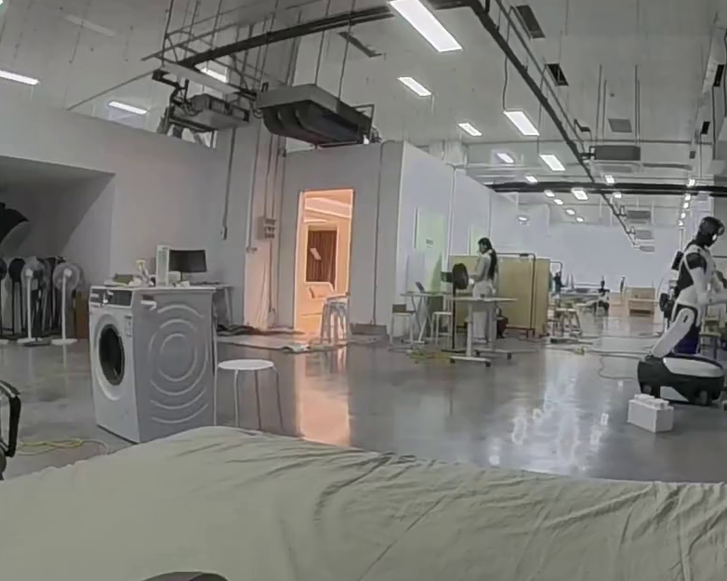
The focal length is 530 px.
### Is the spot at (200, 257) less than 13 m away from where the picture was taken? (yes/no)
Yes

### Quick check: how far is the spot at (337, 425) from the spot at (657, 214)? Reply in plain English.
roughly 5.63 m

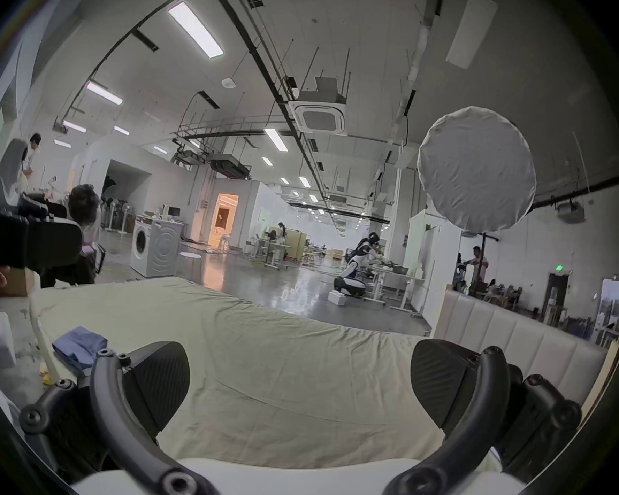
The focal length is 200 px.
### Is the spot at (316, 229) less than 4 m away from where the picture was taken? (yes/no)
No

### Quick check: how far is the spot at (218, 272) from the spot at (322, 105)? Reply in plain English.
roughly 3.91 m

